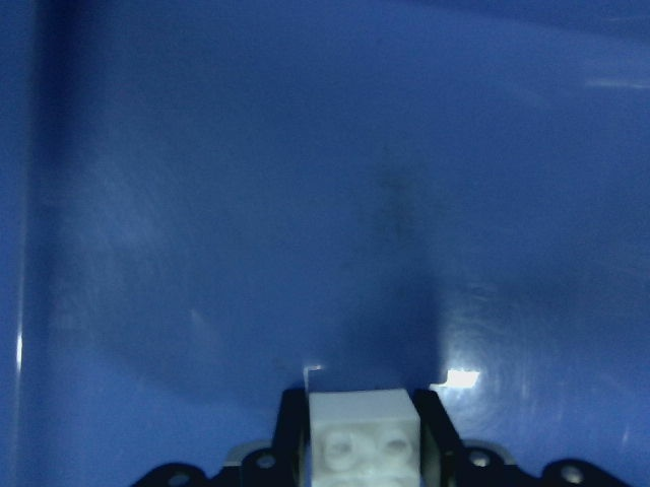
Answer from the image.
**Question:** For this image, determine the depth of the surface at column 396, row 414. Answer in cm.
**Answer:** approx. 13.8 centimetres

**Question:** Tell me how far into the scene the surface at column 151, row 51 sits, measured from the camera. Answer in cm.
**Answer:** approx. 14.2 centimetres

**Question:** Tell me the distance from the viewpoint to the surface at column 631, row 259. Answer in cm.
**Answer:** approx. 16.0 centimetres

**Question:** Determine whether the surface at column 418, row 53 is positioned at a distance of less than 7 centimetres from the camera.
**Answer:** no

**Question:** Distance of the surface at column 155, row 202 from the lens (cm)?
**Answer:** approx. 14.8 centimetres

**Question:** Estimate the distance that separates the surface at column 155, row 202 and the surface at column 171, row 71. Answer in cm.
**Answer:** approx. 4.0 centimetres

